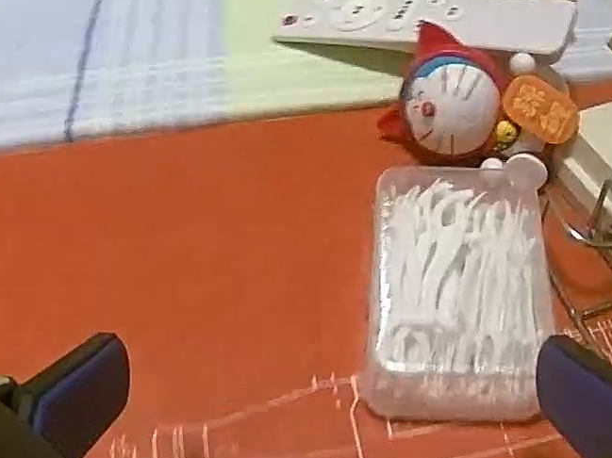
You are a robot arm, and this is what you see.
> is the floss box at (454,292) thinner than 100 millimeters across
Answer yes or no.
yes
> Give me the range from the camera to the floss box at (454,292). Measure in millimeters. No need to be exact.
214 millimeters
